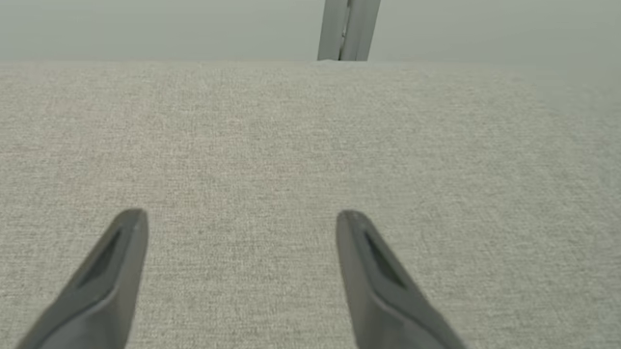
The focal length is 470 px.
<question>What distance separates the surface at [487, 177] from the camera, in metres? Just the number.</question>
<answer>0.264</answer>
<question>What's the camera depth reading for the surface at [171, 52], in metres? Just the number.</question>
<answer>0.635</answer>
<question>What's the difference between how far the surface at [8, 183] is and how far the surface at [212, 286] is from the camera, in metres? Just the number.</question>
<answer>0.033</answer>
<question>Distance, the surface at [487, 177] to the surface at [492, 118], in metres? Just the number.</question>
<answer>0.074</answer>
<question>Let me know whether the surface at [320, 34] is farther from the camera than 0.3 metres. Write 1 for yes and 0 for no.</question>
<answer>1</answer>
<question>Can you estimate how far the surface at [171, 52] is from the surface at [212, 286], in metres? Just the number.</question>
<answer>0.521</answer>
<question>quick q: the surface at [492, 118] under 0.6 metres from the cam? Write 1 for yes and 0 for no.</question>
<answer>1</answer>
